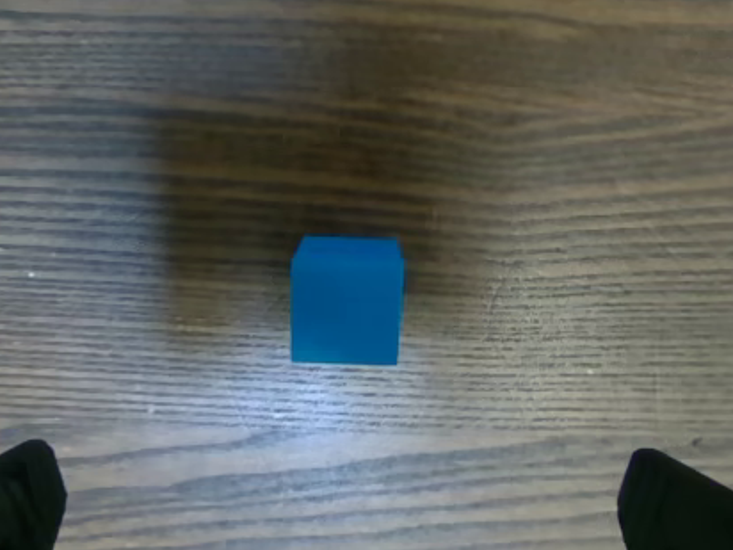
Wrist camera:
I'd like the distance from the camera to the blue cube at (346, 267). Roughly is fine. The z-distance from the camera to the blue cube at (346, 267) is 13 cm.
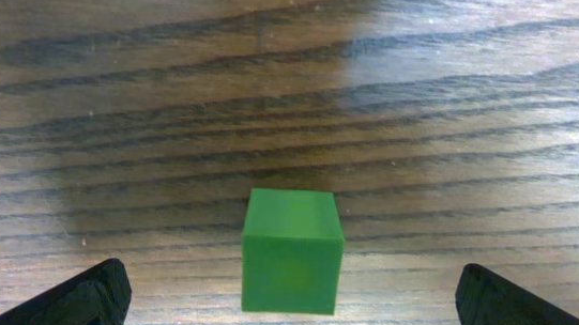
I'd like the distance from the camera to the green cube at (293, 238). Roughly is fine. The z-distance from the camera to the green cube at (293, 238) is 9 cm.
